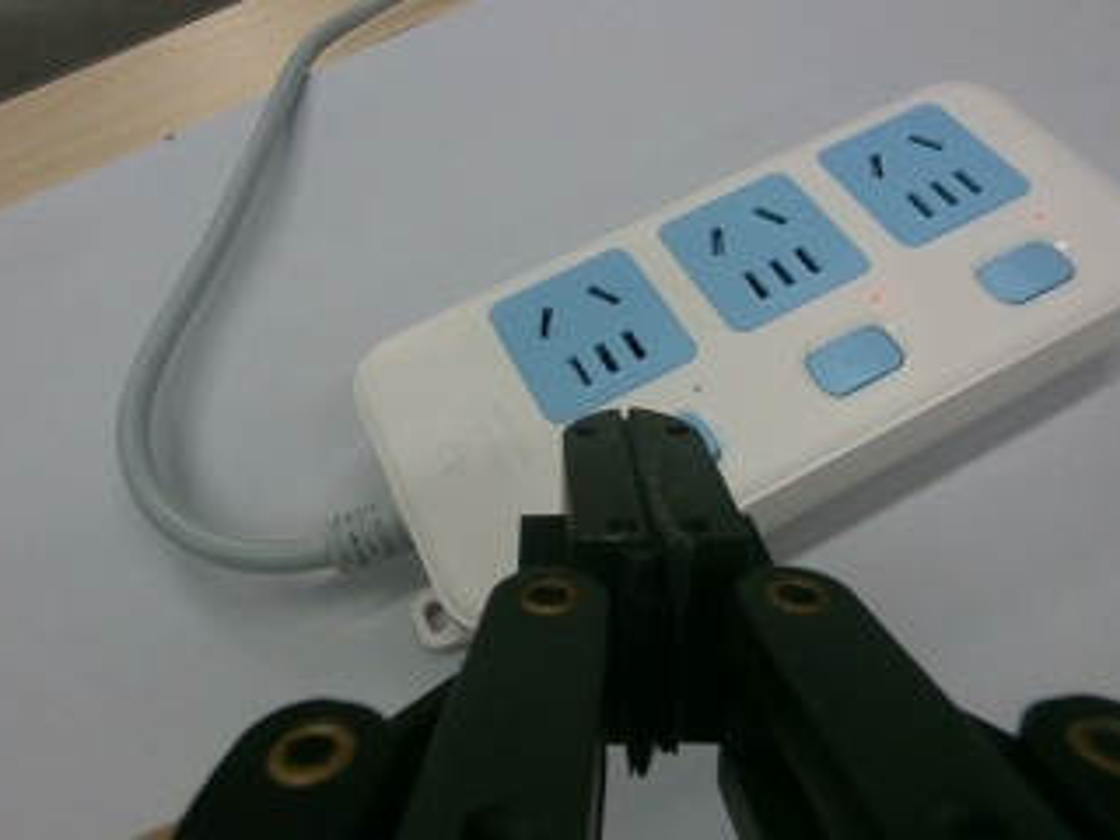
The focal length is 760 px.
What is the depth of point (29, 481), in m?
0.195
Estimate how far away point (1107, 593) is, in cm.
15.2
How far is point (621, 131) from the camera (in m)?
0.231
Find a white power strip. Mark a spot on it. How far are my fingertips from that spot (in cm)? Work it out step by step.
Where the fingertips would meet: at (628, 471), depth ≈ 11.4 cm
White power strip: at (845, 302), depth ≈ 15.6 cm
Forward = object depth - fingertip depth = 15.6 - 11.4 = 4.2 cm
Right of the fingertips ≈ 4.8 cm
Down from the fingertips ≈ -3.2 cm
Total distance = √(forward² + right² + down²) = √(4.2² + 4.8² + (-3.2)²) = 7.1 cm
